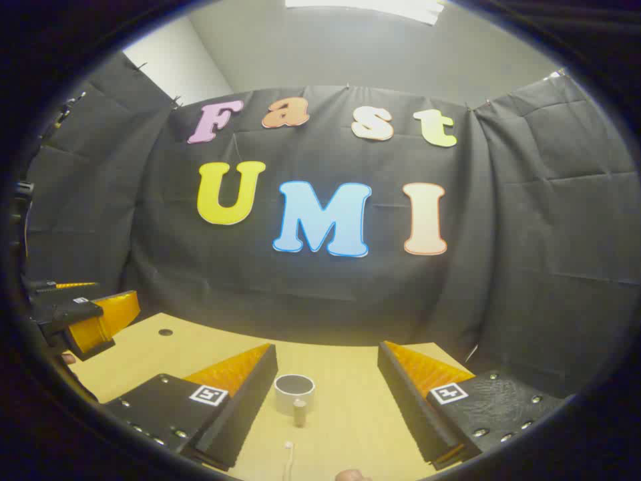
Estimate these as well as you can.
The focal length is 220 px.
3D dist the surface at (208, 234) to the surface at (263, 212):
269mm.
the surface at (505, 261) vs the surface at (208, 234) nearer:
The surface at (505, 261).
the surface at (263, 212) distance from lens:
824mm.
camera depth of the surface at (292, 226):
808mm.
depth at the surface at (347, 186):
796mm.
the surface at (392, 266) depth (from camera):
753mm.
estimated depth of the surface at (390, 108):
826mm.
